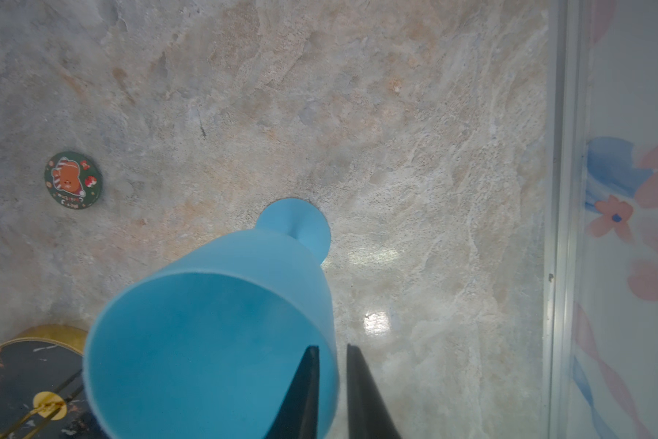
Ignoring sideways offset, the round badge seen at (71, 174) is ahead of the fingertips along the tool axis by 0.15 m.
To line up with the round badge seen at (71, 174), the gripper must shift left.
